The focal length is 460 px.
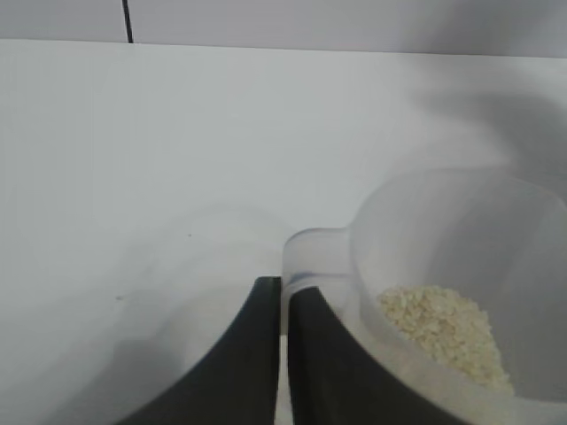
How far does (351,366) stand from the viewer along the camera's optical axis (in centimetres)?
7.8

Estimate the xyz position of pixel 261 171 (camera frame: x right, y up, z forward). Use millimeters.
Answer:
(-14, 16, 240)

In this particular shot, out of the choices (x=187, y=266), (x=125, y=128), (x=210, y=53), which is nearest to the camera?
(x=187, y=266)

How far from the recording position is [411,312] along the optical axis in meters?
0.153

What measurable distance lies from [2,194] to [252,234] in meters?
0.115

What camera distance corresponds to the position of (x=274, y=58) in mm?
342

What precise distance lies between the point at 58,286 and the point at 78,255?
0.016 m

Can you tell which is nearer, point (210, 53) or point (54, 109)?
point (54, 109)

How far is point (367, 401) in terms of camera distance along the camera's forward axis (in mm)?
66

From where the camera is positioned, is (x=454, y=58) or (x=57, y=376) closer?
(x=57, y=376)

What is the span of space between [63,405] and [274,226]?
0.105m

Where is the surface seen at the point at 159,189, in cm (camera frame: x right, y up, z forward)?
(-6.2, 0.5, 22.1)

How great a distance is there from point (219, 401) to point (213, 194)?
0.162 metres

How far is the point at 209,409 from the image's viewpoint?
64 millimetres

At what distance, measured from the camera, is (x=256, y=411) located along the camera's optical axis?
0.063 m

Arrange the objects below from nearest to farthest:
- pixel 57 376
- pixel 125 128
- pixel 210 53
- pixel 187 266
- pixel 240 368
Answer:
pixel 240 368, pixel 57 376, pixel 187 266, pixel 125 128, pixel 210 53

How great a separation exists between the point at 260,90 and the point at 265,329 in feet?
0.773

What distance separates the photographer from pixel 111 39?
1.106 feet

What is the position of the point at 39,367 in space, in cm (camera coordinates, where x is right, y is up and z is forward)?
(-8.3, -5.6, 15.4)

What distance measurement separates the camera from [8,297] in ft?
0.563

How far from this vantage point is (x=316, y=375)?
74mm

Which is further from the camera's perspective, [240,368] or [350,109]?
[350,109]

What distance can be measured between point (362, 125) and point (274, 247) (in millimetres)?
119
